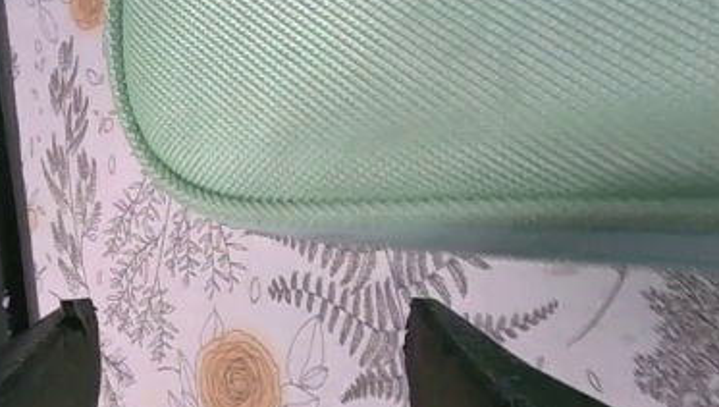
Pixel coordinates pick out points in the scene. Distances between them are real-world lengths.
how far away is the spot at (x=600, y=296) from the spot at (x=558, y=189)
Straight-line distance, the spot at (x=558, y=189) to the spot at (x=600, y=296): 10.0 cm.
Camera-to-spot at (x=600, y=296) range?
The camera's distance to the spot at (x=600, y=296) comes out to 22.7 cm.
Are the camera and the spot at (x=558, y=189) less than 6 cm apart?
No
